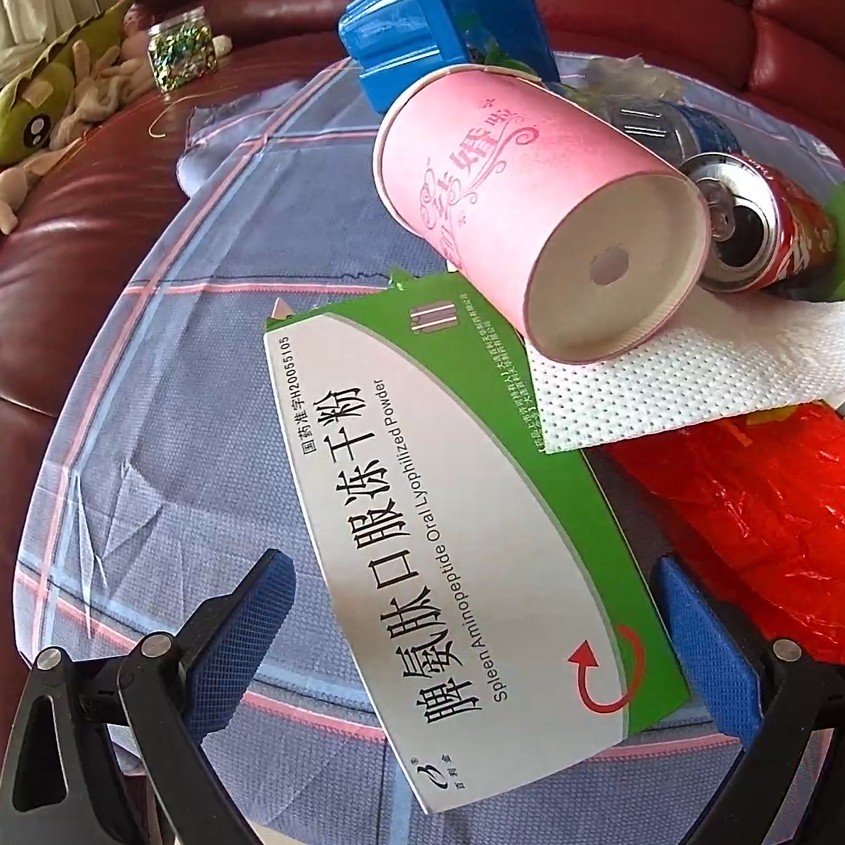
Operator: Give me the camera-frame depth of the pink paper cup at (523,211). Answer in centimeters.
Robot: 8.0 centimeters
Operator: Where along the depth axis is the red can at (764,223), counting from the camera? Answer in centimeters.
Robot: 11.4 centimeters
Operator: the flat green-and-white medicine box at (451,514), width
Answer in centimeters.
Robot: 6.9 centimeters
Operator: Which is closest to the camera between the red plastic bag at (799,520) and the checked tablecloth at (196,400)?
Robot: the red plastic bag
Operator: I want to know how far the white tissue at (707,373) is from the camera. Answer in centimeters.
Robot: 10.5 centimeters
